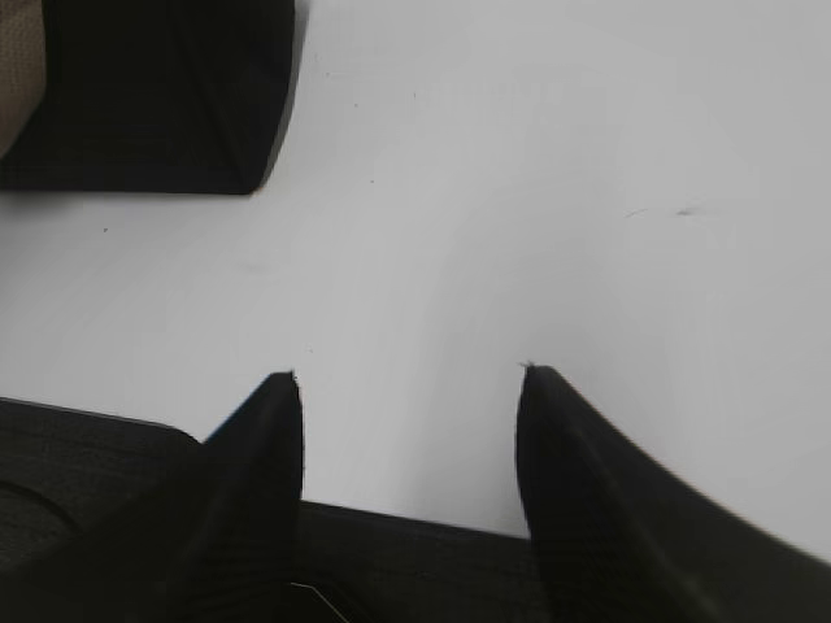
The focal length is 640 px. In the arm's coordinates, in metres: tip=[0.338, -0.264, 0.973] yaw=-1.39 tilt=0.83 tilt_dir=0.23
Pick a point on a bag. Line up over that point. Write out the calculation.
Bag: pixel (156, 91)
Where the gripper would land: (431, 504)
Error right in the picture ~ -0.122 m
Error up in the picture ~ 0.180 m
Picture right, in the arm's axes = (cos(yaw), sin(yaw)) = (cos(-1.39), sin(-1.39)) = (0.180, -0.984)
Picture up, in the arm's axes = (-sin(yaw), cos(yaw)) = (0.984, 0.180)
Move = error right * picture right + error up * picture up = -0.122 * (0.180, -0.984) + 0.180 * (0.984, 0.180) = (0.155, 0.152) m
New position = tip + move = (0.338, -0.264) + (0.155, 0.152) = (0.493, -0.112) m
Length of the move = sqrt(0.155**2 + 0.152**2) = 0.217 m
Lined up to begin with (within 0.02 m)? 0.217 >= 0.02, so no
